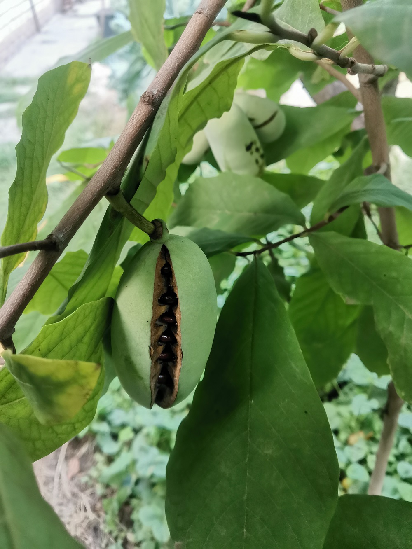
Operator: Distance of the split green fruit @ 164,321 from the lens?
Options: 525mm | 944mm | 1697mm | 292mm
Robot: 292mm
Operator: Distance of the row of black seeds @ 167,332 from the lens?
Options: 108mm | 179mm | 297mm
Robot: 297mm
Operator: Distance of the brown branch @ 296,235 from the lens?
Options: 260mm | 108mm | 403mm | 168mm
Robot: 403mm
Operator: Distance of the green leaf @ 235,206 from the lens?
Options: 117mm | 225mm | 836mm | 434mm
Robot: 434mm
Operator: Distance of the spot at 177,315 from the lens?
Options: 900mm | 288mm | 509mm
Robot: 288mm
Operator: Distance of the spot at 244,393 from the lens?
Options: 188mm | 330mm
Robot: 330mm
